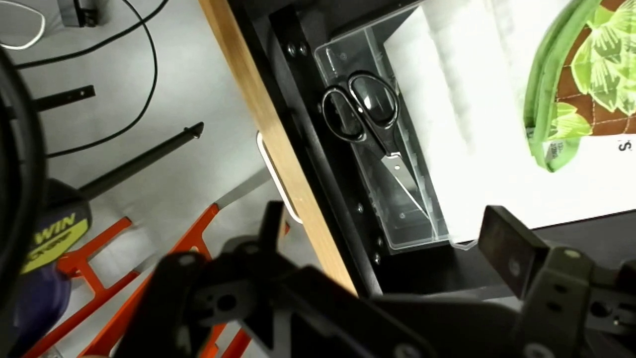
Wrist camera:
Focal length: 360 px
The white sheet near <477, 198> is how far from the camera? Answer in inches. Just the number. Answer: 12.0
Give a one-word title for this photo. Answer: Drawer
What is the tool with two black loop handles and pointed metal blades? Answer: Scissors
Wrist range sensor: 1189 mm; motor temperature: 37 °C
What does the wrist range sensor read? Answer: The wrist range sensor reads 1189 mm.
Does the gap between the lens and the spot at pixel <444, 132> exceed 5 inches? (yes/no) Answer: Yes
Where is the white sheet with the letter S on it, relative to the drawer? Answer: Inside the drawer
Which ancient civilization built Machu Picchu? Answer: Machu Picchu was built by the Inca civilization in the 15th century.
